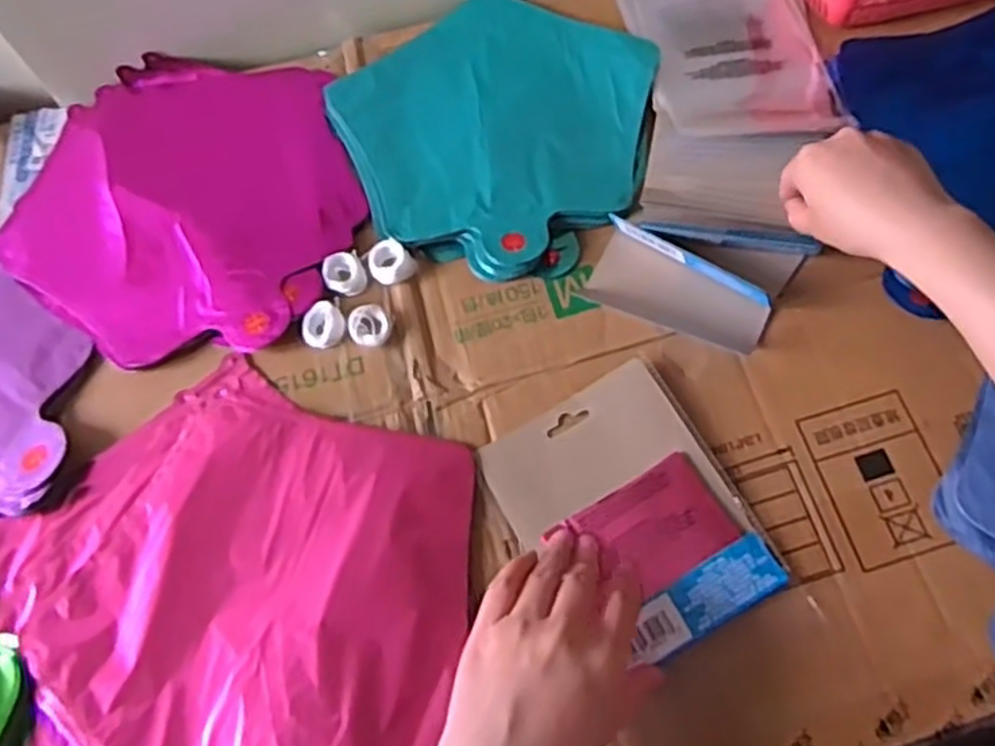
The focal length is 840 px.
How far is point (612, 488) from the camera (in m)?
0.47
